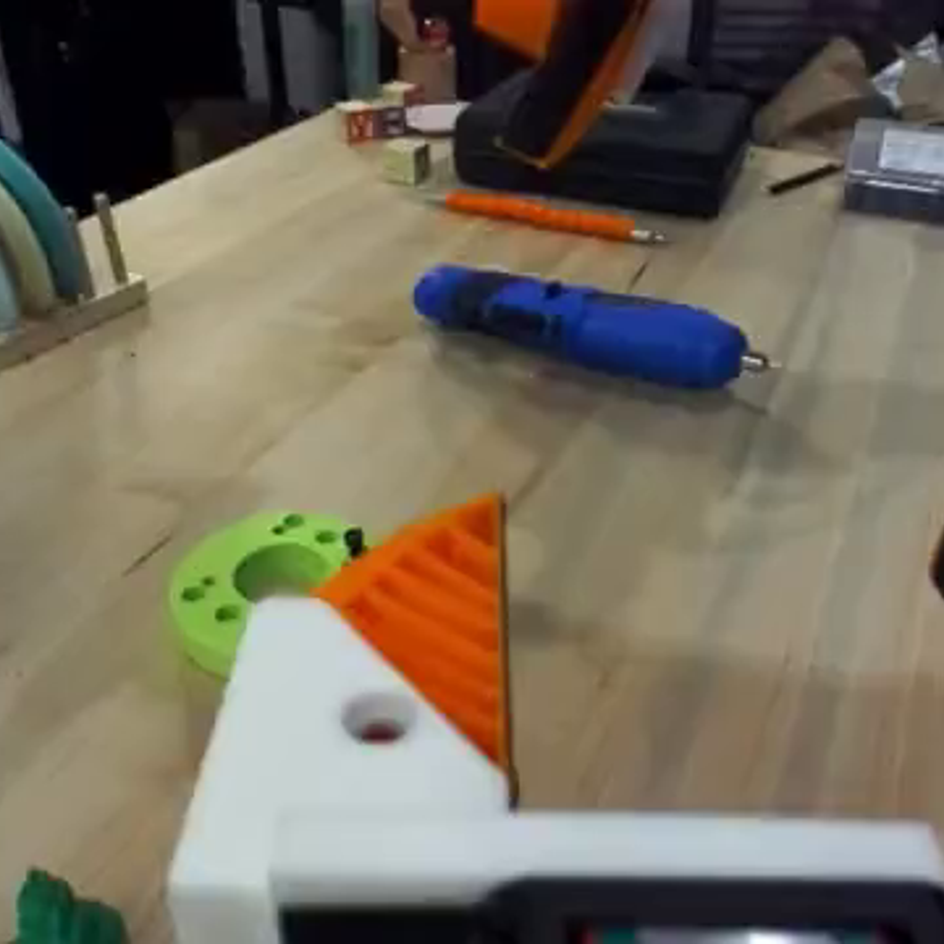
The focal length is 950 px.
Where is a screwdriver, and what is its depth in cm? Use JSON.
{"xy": [662, 342], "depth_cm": 53.5}
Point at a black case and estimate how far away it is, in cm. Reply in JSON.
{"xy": [656, 156], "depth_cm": 75.4}
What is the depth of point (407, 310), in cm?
63.6
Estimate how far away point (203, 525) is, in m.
0.45
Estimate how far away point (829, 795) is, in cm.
33.6
